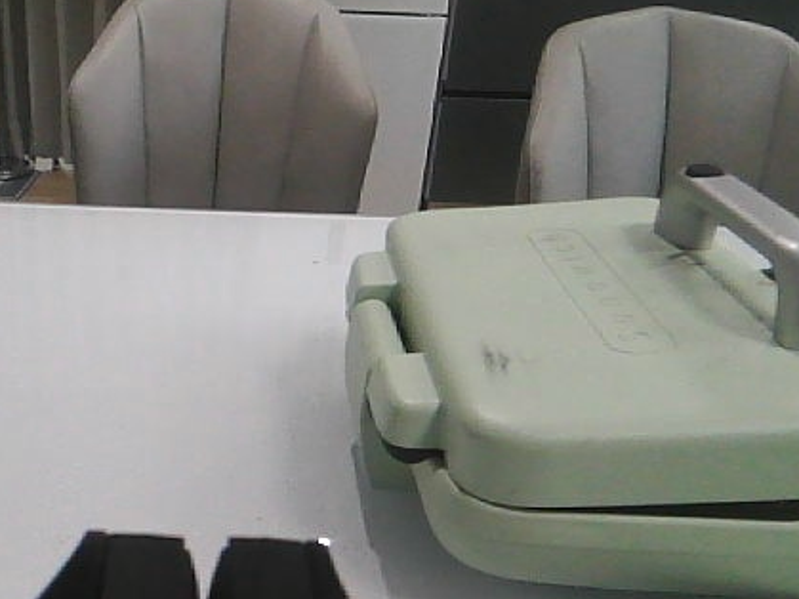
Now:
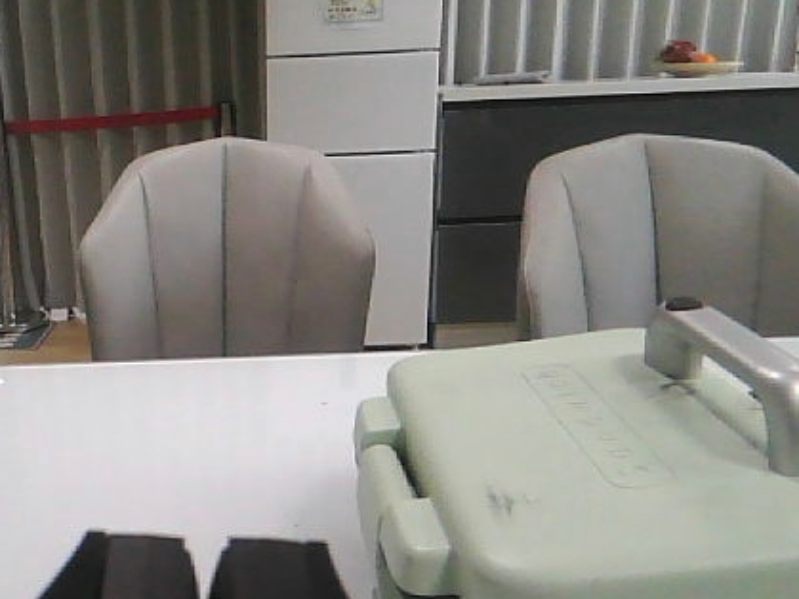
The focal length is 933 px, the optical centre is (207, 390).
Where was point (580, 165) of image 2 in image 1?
[599, 34]
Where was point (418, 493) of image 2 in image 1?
[410, 348]
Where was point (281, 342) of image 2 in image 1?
[272, 204]
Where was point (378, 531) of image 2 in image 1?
[366, 383]
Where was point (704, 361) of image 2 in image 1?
[718, 232]
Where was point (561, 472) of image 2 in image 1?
[560, 333]
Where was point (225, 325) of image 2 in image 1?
[217, 182]
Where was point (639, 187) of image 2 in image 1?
[657, 63]
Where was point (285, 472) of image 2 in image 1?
[271, 327]
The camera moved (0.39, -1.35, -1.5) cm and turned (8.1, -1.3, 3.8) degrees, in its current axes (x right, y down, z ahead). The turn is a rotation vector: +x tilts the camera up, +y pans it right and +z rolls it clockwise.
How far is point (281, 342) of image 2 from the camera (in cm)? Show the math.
In image 1: (272, 204)
Lens distortion: small
Without the rotation = (272, 204) rotated by (-8.1, 1.3, -3.8) degrees = (284, 333)
Shift in y = 333 − 342 = -9 px, too small to triangulate
Depth by eye ≈ 160.8 cm
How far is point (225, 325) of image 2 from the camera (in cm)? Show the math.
In image 1: (217, 182)
Lens distortion: small
Without the rotation = (217, 182) rotated by (-8.1, 1.3, -3.8) degrees = (229, 316)
Shift in y = 316 − 325 = -9 px, too small to triangulate
Depth by eye ≈ 164.7 cm
